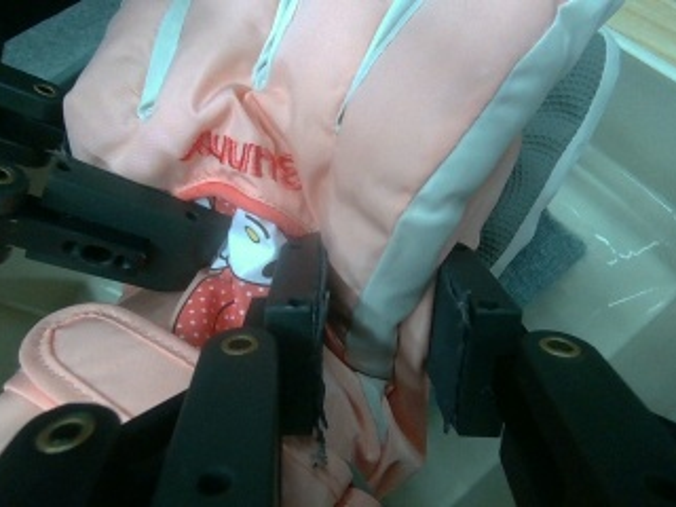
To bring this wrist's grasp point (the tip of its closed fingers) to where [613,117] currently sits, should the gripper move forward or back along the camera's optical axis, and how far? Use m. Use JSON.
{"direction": "forward", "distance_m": 0.077}

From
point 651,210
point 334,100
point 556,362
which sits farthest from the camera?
point 651,210

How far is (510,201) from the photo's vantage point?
0.115m

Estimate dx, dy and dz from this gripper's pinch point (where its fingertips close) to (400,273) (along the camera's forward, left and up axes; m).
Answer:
(-0.027, -0.005, 0.003)

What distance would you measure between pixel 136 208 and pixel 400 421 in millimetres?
71

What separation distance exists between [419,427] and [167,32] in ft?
0.330

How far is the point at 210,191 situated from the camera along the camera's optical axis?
0.315ft

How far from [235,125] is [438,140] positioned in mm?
44

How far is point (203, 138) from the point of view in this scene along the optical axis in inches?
3.82

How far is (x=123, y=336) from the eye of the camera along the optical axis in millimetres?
84

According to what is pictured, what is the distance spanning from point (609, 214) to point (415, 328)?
0.148 meters

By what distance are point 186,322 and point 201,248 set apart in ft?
0.050

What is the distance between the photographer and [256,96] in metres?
0.094

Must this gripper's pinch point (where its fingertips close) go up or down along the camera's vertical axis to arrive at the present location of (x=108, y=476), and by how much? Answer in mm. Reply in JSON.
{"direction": "down", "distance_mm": 17}

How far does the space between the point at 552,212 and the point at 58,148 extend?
18.7cm

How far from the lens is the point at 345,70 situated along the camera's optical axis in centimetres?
8.4

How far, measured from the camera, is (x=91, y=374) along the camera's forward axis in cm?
7.9

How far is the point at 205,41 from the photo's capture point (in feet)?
0.315

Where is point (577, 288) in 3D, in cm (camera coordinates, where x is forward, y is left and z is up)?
(18.9, -9.8, -1.4)

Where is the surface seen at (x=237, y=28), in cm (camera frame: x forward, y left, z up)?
(9.4, 2.1, 4.7)

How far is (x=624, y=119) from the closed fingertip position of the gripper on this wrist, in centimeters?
14.5

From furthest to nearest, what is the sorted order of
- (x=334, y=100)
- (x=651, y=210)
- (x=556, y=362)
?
(x=651, y=210) > (x=334, y=100) > (x=556, y=362)

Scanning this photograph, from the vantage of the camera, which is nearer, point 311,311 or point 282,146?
point 311,311

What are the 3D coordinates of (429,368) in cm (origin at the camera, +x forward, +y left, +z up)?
(9.3, -1.8, -2.3)

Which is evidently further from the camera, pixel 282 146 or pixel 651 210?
pixel 651 210

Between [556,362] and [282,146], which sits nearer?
[556,362]

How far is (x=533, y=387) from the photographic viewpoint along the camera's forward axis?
6.2 centimetres
